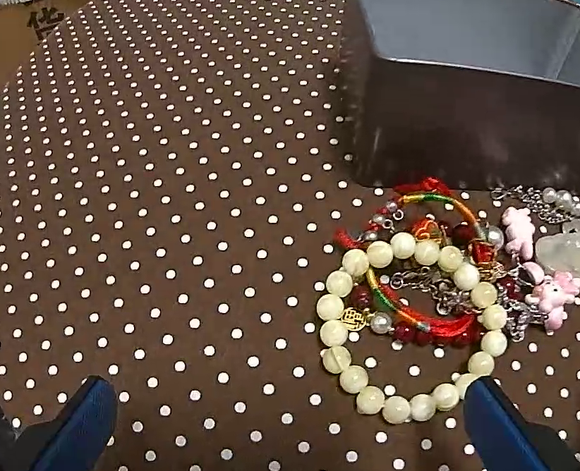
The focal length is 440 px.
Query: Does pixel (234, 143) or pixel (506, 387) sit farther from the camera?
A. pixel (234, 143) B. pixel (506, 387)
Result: A. pixel (234, 143)
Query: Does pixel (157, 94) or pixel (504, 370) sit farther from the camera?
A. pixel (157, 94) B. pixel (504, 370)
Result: A. pixel (157, 94)
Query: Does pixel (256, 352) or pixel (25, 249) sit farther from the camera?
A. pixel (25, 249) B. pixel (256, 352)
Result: A. pixel (25, 249)
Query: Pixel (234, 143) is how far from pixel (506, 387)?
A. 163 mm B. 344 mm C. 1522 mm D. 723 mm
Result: A. 163 mm
